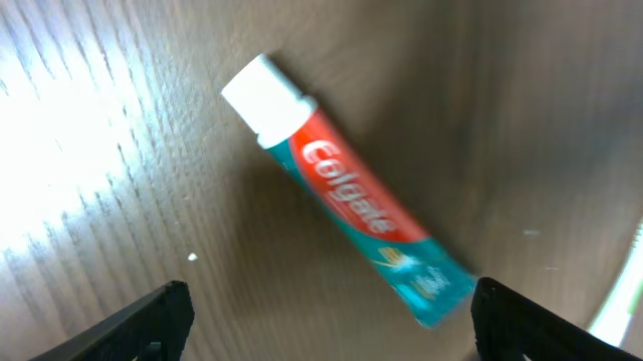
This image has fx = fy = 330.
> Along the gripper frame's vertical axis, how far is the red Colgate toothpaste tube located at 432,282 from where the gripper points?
Go 3.7 cm down.
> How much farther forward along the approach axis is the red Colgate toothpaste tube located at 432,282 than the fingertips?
Looks like 4.5 cm.
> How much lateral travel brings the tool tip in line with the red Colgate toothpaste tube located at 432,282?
Maybe 5.1 cm to the right.
